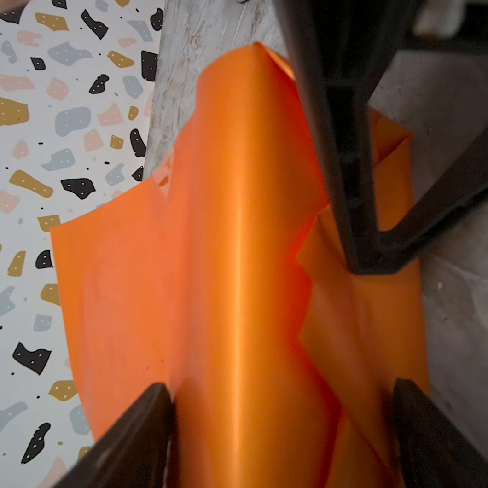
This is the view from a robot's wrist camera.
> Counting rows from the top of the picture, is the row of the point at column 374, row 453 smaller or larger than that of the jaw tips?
larger
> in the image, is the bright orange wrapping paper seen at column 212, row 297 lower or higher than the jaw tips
higher
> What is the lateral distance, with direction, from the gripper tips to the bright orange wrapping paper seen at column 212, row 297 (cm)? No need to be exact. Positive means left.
2
